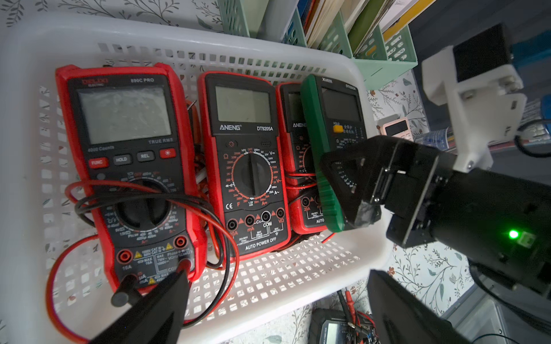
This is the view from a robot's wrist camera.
Roughly where is the green multimeter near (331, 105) relative to the camera, in cm? Use x right, y down, z forward for the axes and give x, y, z.
(6.9, -7.5, 23.6)
What translation vector, in cm, points from the camera to the red meter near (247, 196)? Axes: x right, y down, z forward.
(-2.9, 2.5, 20.4)
